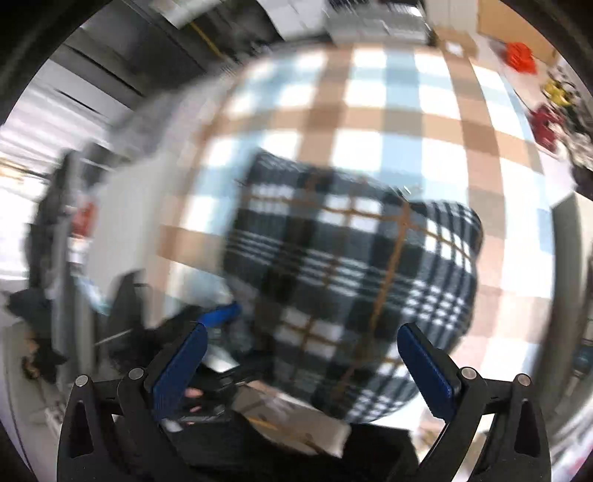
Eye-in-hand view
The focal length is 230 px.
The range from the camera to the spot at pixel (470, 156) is 24 centimetres.
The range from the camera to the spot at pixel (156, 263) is 37 centimetres.
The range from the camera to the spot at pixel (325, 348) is 22 centimetres.
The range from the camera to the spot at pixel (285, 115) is 35 centimetres.
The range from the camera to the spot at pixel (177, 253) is 36 centimetres.
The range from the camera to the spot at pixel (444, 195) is 25 centimetres.
